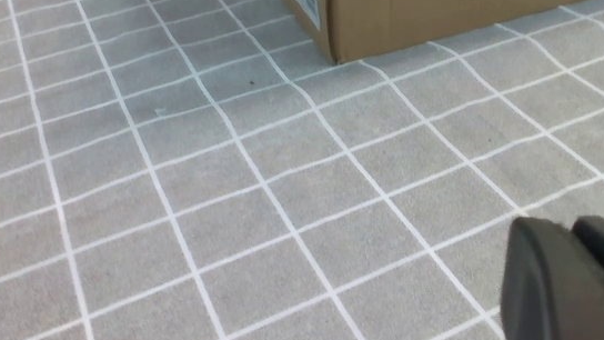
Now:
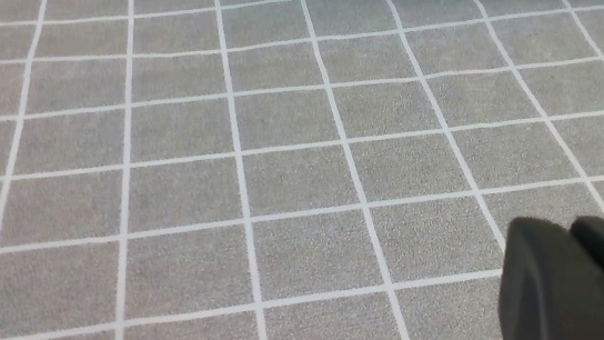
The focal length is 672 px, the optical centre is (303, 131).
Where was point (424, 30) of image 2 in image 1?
[259, 133]
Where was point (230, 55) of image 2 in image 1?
[66, 208]
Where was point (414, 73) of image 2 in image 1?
[256, 180]
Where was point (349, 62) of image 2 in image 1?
[189, 185]
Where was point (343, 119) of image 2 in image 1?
[191, 249]
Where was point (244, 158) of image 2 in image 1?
[93, 321]
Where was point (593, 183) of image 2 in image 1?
[437, 253]
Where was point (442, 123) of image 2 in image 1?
[289, 227]
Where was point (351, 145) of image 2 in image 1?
[202, 275]
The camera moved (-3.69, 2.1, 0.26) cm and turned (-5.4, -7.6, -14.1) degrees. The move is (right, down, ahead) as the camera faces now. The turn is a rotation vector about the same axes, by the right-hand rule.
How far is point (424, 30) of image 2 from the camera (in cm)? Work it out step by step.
Same point in image 1: (259, 133)
Lens distortion: small
Corrected for the turn = (259, 133) rotated by (5.4, 7.6, 14.1) degrees = (356, 70)
Parallax in x = 356 − 424 = -68 px
Pixels from centre = 356 − 303 = 53 px
Depth = (focal length × move right − pixels from centre × move ahead) / parallax = (672 × (-3.69) − 53 × 0.26) / (-68) = (-2479.68 − 13.78) / (-68) = -2493.46 / (-68) = 36.7 cm
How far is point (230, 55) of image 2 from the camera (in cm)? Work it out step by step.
Same point in image 1: (66, 208)
Lens distortion: small
Corrected for the turn = (66, 208) rotated by (5.4, 7.6, 14.1) degrees = (159, 96)
Parallax in x = 159 − 230 = -71 px
Pixels from centre = 159 − 303 = -144 px
Depth = (focal length × move right − pixels from centre × move ahead) / parallax = (672 × (-3.69) − (-144) × 0.26) / (-71) = (-2479.68 − (-37.44)) / (-71) = -2442.24 / (-71) = 34.4 cm
